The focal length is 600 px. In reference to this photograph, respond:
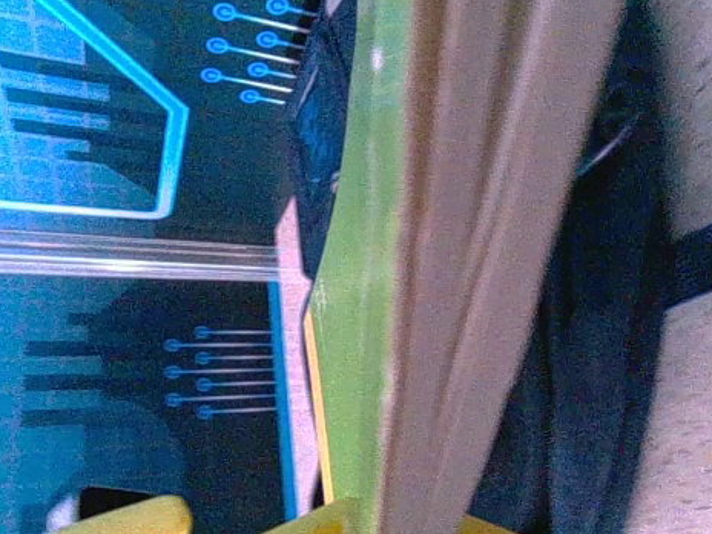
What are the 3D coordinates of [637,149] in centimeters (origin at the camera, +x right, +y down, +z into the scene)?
(9.9, -4.1, 21.0)

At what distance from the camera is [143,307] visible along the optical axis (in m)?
0.811

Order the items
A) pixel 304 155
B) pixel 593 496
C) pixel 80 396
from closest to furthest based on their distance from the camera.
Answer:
pixel 593 496 → pixel 304 155 → pixel 80 396

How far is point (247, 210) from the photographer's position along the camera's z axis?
0.781 meters

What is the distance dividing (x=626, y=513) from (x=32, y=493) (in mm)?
674

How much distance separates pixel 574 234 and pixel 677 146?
0.056m

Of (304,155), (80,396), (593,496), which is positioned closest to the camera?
(593,496)

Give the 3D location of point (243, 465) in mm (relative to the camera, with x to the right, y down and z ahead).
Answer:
(-146, 258, 769)

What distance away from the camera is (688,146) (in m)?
0.225

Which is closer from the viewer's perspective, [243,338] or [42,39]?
[42,39]

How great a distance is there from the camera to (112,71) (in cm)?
54.5

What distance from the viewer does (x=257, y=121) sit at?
62.6 centimetres

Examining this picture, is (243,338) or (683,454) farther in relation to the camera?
(243,338)

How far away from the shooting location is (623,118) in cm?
21.1

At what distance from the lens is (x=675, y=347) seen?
0.731ft

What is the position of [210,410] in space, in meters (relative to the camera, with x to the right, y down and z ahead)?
(-0.190, 0.189, 0.785)

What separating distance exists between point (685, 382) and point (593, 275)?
2.23 inches

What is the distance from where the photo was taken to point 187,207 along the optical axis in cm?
76.0

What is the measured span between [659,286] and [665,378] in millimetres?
39

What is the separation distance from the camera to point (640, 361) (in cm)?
21.3

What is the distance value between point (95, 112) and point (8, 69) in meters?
0.079

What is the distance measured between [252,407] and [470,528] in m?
0.761

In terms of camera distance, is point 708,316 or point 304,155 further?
point 304,155
